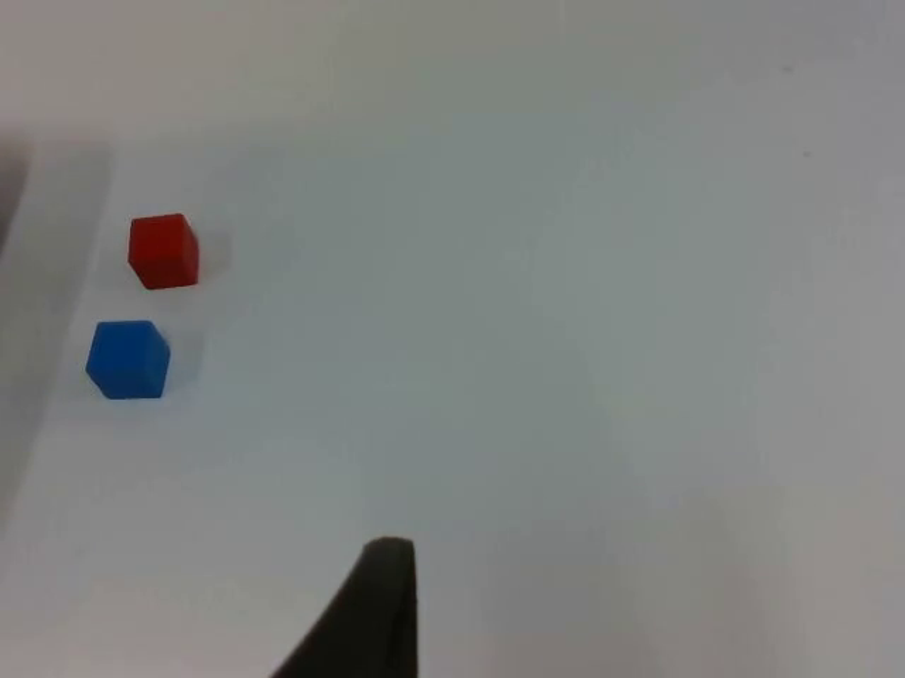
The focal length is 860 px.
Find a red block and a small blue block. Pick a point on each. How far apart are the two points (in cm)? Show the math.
Red block: pixel (161, 240), depth ≈ 47.3 cm
Small blue block: pixel (127, 366), depth ≈ 43.2 cm
Gap in the image plane ≈ 6.9 cm
Depth gap = 47.3 − 43.2 = 4.1 cm
Straight-line distance = √(gap in the image plane² + depth gap²) = √(6.9² + 4.1²) = 8.0 cm
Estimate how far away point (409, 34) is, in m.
0.595
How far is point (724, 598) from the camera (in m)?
0.382
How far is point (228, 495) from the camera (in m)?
0.423
